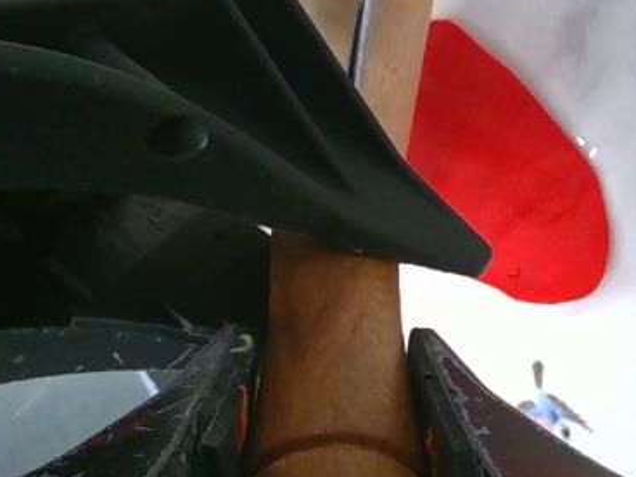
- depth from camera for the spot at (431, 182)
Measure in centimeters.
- approximately 28.3 centimeters
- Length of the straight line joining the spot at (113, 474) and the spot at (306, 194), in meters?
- approximately 0.066 meters
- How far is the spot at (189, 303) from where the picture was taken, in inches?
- approximately 6.1 inches
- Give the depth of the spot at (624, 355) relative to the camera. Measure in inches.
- approximately 9.8 inches
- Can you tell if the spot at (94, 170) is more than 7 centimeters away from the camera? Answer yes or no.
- yes
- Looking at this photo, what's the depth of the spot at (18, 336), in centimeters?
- approximately 13.2 centimeters
